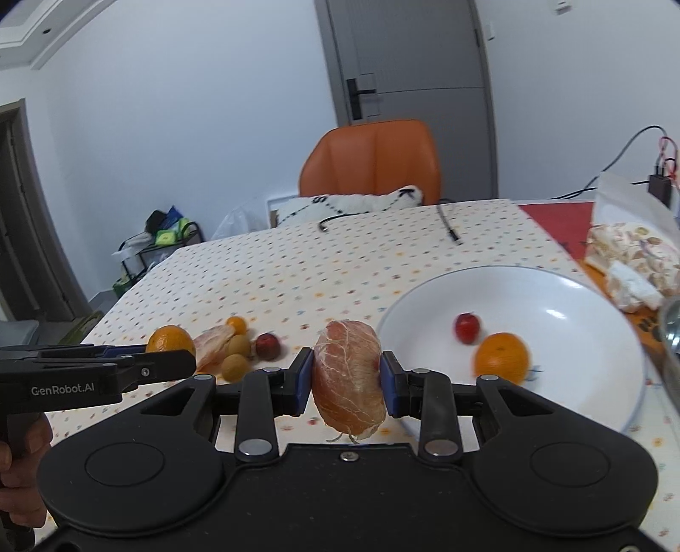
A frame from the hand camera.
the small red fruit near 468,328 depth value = 24.1 centimeters
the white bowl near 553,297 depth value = 24.0 centimeters
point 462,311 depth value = 27.0 centimeters
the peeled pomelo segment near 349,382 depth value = 11.9 centimeters
